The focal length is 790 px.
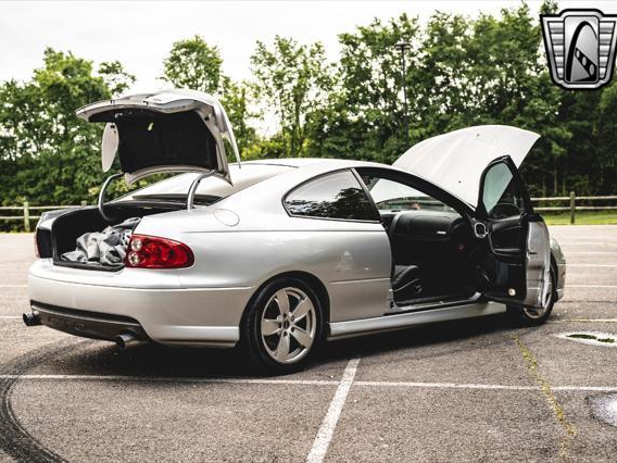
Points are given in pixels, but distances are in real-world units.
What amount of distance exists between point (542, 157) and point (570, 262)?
118 ft

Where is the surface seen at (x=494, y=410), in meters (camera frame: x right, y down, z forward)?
(1.05, 1.01, 4.45)

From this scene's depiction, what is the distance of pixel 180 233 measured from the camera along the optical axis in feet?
16.2

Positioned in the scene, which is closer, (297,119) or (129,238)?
(129,238)

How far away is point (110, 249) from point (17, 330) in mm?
2318

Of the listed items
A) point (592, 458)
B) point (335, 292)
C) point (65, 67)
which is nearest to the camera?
point (592, 458)

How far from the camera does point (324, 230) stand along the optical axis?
558 centimetres

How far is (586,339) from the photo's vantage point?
21.5ft

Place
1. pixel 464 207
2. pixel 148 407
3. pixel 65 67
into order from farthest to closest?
pixel 65 67, pixel 464 207, pixel 148 407

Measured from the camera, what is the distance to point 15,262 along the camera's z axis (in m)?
14.5

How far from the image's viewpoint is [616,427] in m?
4.13

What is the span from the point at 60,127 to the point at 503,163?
48.3m

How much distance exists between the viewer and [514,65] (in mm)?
47938

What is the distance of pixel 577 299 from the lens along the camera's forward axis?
29.0 ft

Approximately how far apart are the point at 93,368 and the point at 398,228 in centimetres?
292

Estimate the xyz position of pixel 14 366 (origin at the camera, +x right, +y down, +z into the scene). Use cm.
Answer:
(-212, 98, 564)

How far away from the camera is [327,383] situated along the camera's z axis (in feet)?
16.7

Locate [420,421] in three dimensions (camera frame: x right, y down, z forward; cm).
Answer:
(60, 102, 424)

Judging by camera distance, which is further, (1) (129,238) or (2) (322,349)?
(2) (322,349)

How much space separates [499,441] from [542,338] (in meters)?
2.91

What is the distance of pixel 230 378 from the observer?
5.23 meters

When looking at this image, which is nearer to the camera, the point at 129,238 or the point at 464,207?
the point at 129,238

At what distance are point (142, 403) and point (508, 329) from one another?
3.65 meters
